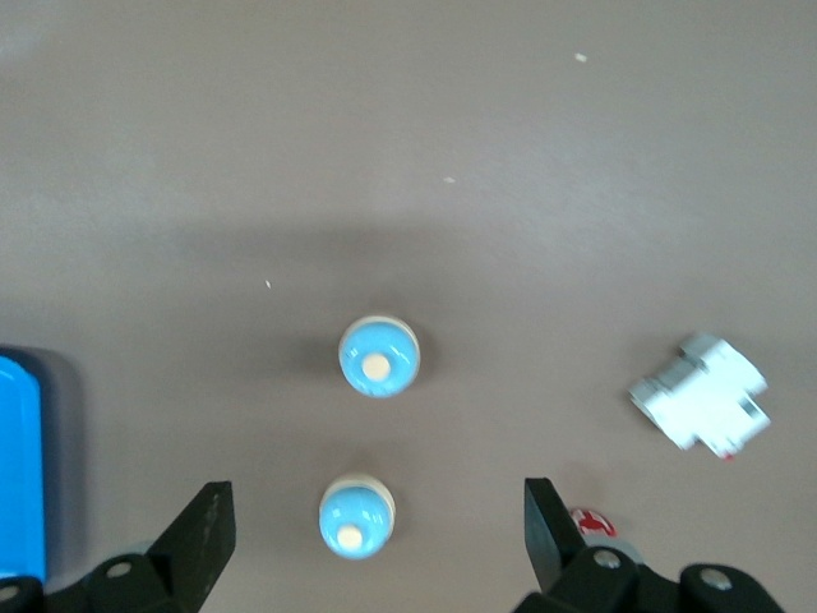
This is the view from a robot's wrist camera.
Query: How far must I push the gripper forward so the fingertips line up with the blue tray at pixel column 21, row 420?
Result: 10.7 inches from the fingertips.
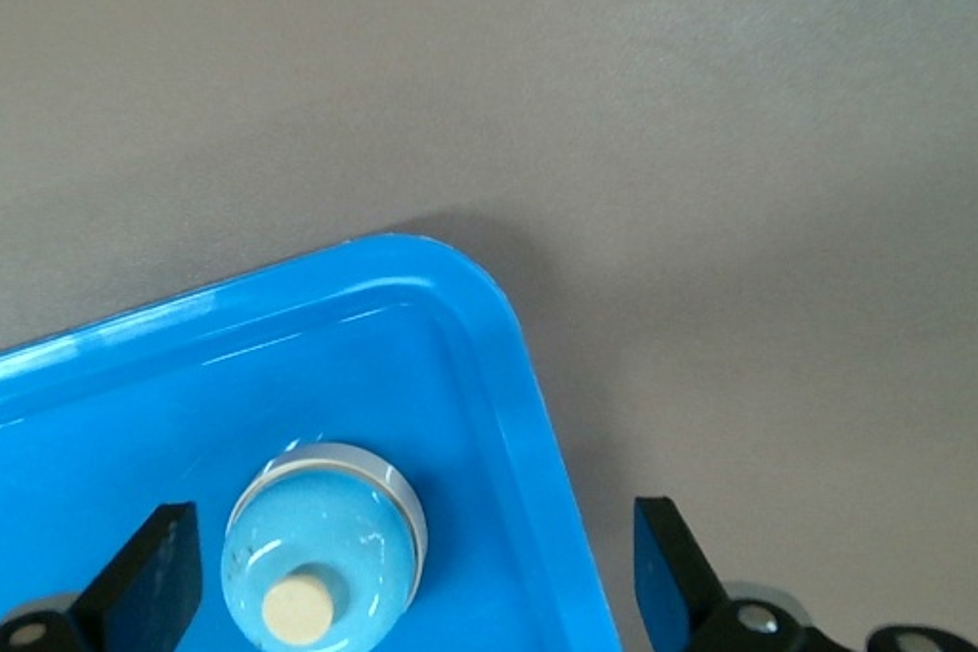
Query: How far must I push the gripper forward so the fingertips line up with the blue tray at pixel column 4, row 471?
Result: 3.3 inches from the fingertips.
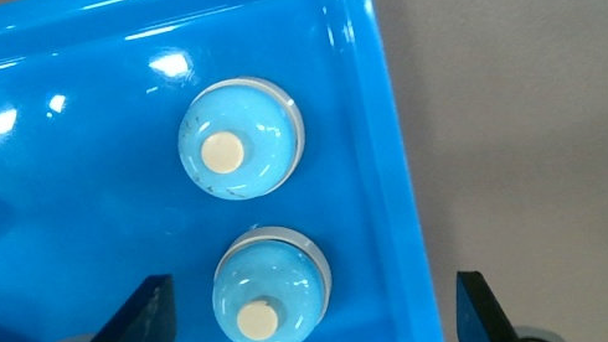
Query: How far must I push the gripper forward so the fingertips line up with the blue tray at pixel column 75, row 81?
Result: 4.4 inches from the fingertips.
